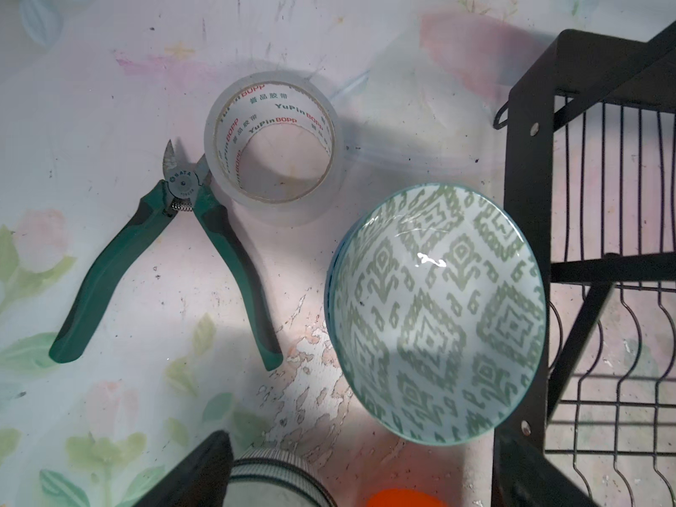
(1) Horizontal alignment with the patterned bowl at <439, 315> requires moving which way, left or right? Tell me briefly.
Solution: Going by the photo, right.
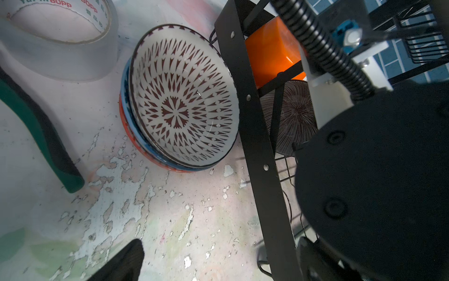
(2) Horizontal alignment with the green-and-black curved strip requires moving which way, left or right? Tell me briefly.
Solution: Going by the photo, left.
